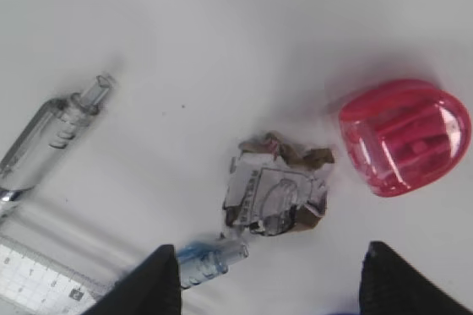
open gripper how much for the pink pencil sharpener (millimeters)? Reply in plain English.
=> To grasp the pink pencil sharpener, the gripper must open about 41 millimeters.
